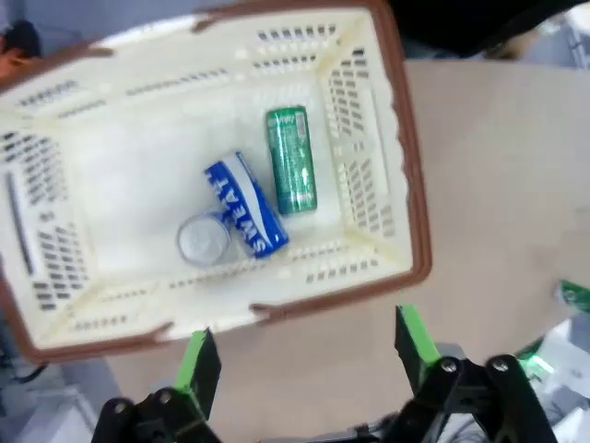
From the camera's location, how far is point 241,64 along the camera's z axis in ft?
1.12

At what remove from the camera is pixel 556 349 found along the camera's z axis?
2.307 feet

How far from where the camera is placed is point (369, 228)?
37.9 cm

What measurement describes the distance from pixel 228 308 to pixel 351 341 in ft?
0.93

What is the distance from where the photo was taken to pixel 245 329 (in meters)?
0.47

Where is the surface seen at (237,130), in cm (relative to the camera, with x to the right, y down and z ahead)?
(-7.7, -12.5, 42.0)

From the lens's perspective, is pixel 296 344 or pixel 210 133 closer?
pixel 210 133

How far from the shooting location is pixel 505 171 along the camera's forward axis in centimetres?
51.0

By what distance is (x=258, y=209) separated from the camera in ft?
1.29

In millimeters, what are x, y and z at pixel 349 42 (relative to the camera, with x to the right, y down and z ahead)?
(54, -187, 303)

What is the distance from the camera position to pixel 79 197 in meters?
0.39

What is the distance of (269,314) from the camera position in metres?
0.26

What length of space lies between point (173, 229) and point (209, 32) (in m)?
0.26

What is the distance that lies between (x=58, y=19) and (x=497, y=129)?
1.52m

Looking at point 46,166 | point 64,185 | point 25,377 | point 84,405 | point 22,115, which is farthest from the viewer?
point 84,405

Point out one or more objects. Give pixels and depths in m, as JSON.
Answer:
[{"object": "Shopping basket", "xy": [406, 185], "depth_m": 0.267}]

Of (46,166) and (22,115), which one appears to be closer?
(22,115)

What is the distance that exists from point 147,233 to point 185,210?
0.205ft
